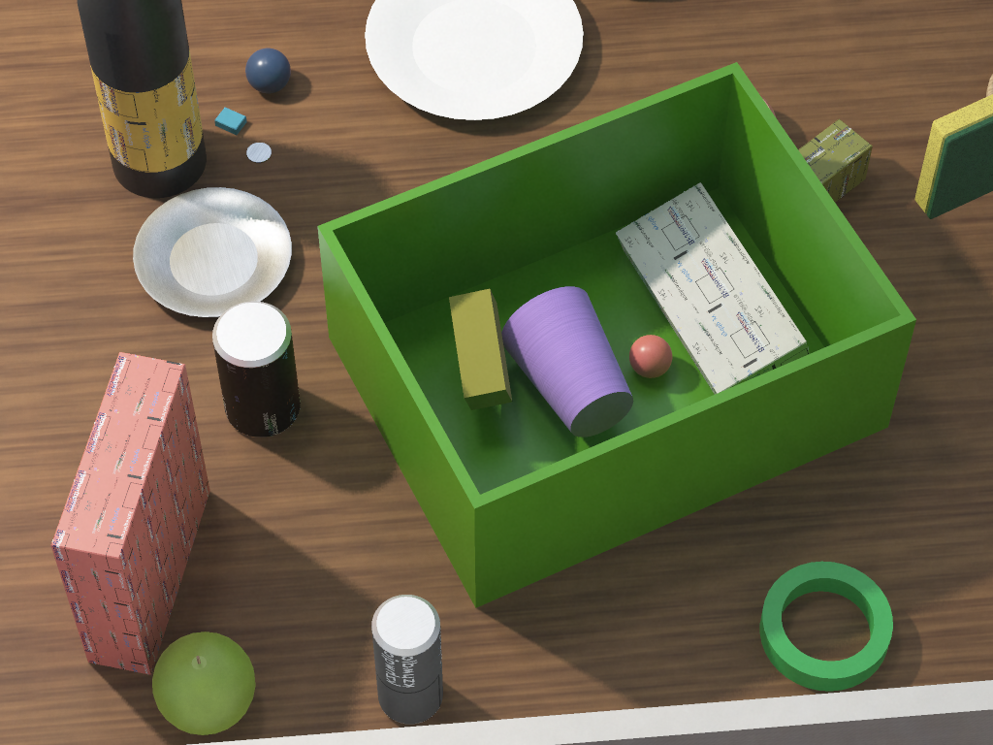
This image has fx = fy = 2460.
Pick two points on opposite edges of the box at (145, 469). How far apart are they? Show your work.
True span ≈ 26.0 cm
Edges: (86, 655), (180, 363)
Apparent span = √((180 − 86)² + (655 − 363)²) = 307 px
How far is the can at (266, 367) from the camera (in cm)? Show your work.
True span ≈ 6.4 cm
Edges: (218, 374), (294, 364)
Apparent span = √((294 − 218)² + (374 − 364)²) = 77 px
Depth = focal length × true span ÷ apparent span = 2460 × 6.4 ÷ 77 = 204.5 cm
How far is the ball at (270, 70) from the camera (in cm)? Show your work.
True span ≈ 4.2 cm
Edges: (245, 70), (290, 70)
Apparent span = 290 − 245 = 45 px
Depth = focal length × true span ÷ apparent span = 2460 × 4.2 ÷ 45 = 229.6 cm
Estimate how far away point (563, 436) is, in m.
2.142
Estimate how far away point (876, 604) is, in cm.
203.1
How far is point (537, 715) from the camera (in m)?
2.004
